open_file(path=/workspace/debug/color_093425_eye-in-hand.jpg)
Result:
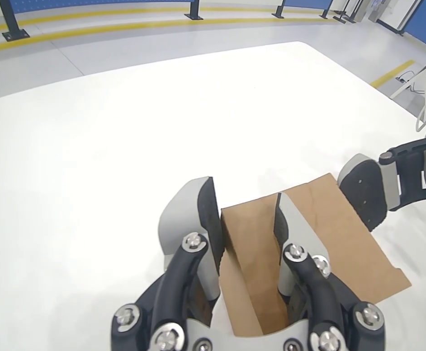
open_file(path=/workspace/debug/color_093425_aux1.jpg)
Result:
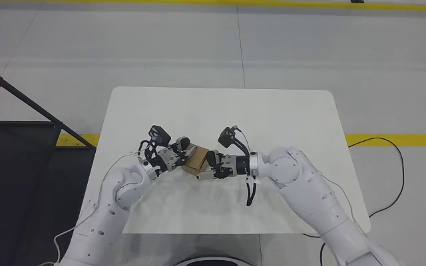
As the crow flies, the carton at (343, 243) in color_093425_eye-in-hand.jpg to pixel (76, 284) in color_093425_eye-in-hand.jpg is 7.7 in.
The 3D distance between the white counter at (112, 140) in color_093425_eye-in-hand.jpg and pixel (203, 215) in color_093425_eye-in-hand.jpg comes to 8.3 in.
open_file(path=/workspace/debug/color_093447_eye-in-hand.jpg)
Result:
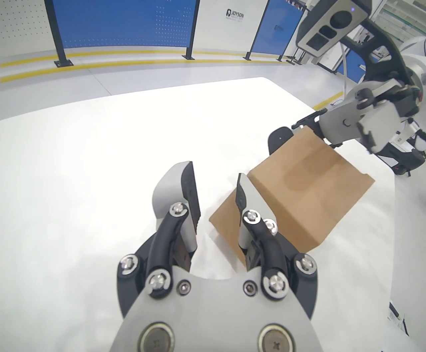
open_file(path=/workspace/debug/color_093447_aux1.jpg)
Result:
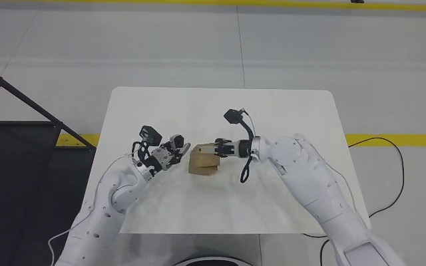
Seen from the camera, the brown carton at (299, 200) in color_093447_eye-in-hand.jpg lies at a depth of 5.4 in.
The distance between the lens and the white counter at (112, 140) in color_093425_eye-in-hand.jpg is 10.8 in.
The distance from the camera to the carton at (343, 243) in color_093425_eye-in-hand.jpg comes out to 4.3 in.
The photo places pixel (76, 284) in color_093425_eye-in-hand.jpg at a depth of 6.8 in.
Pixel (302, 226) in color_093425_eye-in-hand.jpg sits 3.7 in from the camera.
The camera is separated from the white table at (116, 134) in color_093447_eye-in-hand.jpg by 10.3 in.
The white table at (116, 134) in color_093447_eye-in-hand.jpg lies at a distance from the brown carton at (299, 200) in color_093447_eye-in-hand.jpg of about 11.2 in.
